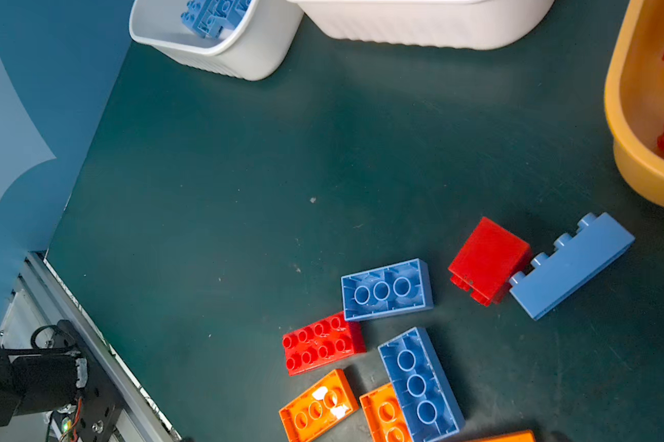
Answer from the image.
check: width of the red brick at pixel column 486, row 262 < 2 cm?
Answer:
No
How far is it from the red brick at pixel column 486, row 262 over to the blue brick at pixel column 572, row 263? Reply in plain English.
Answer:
A string stretched from the red brick at pixel column 486, row 262 to the blue brick at pixel column 572, row 263 would measure 4.6 cm.
